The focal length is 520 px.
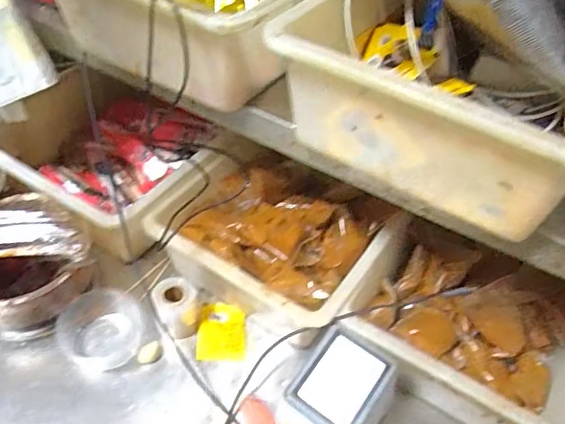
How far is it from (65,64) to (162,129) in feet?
0.614

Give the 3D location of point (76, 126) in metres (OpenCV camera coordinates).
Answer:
(-0.363, -0.151, 0.908)

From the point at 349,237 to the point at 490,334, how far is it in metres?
0.210

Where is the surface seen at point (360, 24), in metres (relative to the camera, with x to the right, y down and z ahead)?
(0.083, -0.198, 0.544)

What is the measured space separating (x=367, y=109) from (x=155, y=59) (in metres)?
0.232

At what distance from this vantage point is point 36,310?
1.989 ft

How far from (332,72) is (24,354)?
52.9cm

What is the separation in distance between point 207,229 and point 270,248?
8.3cm

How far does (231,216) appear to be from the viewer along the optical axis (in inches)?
26.62

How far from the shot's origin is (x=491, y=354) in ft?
2.095

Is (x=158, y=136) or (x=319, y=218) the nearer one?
(x=319, y=218)

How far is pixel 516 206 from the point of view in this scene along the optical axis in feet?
1.279

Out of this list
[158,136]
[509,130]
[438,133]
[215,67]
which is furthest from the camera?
[158,136]

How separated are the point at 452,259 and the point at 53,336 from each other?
1.703ft

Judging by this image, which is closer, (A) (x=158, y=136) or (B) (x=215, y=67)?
(B) (x=215, y=67)

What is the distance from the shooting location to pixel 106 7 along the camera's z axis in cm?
49.5

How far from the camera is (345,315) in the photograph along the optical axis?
57.7cm

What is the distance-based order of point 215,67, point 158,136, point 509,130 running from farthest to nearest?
point 158,136, point 215,67, point 509,130

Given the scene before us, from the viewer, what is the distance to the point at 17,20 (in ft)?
2.009

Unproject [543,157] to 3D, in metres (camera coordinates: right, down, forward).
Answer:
(0.169, -0.035, 0.334)

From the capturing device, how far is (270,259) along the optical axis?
66.0 cm

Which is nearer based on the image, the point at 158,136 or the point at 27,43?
the point at 27,43

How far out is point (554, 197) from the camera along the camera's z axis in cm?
37.0
